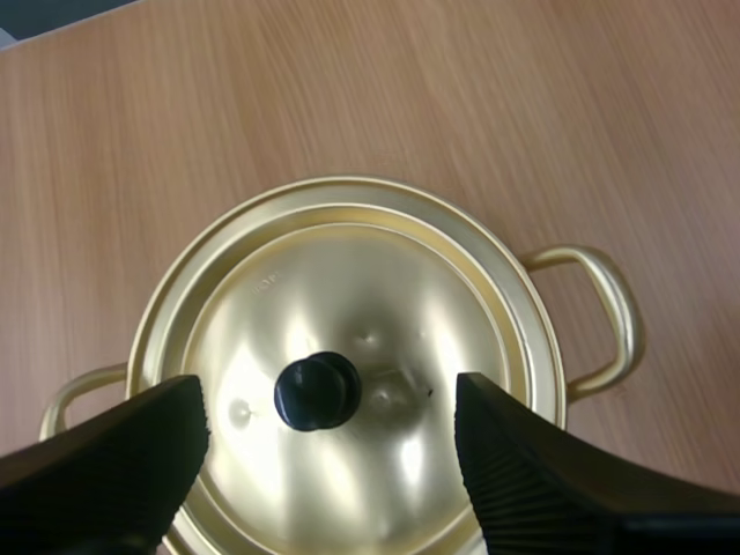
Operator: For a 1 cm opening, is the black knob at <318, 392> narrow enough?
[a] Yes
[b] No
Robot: [b] No
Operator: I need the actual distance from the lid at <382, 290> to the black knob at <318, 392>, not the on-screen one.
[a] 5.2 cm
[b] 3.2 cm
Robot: [a] 5.2 cm
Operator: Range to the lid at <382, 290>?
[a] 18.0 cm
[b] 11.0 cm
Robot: [a] 18.0 cm
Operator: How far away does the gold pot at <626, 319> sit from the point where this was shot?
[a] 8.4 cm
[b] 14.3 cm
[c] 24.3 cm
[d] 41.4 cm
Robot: [b] 14.3 cm
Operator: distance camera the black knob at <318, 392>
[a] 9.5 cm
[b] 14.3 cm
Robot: [b] 14.3 cm
